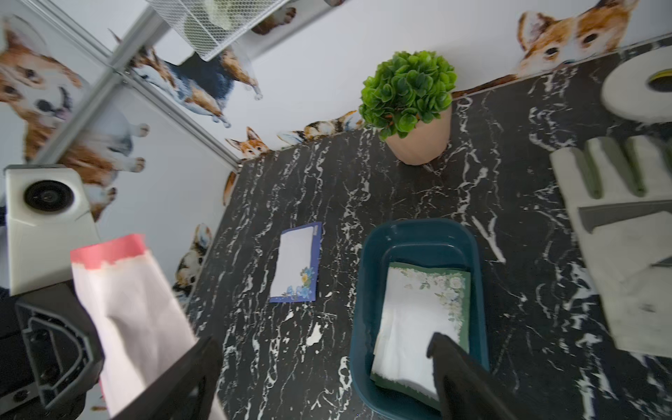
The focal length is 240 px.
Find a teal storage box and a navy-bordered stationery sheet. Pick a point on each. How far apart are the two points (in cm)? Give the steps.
Teal storage box: pixel (417, 232), depth ~ 38.8 cm
Navy-bordered stationery sheet: pixel (295, 263), depth ~ 53.5 cm
Offset in the image plane ~ 23.3 cm
Depth offset = 53.5 - 38.8 = 14.7 cm
Total distance = sqrt(offset in the image plane**2 + depth offset**2) = sqrt(23.3**2 + 14.7**2) = 27.5 cm
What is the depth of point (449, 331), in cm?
32.0
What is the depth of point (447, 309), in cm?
33.3
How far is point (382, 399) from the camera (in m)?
0.310
